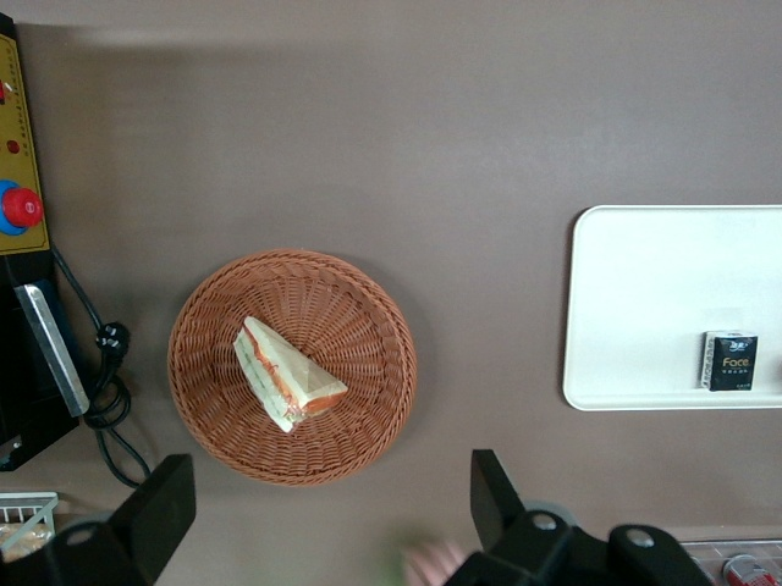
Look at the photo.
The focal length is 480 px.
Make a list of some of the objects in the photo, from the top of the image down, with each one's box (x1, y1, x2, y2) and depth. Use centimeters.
white tray: [563, 205, 782, 410]; 59.9 cm
brown wicker basket: [169, 249, 417, 485]; 59.2 cm
sandwich: [233, 316, 347, 433]; 50.6 cm
small black box: [701, 331, 758, 391]; 59.3 cm
white plastic basket: [0, 492, 59, 554]; 63.1 cm
white tray: [681, 540, 782, 584]; 66.2 cm

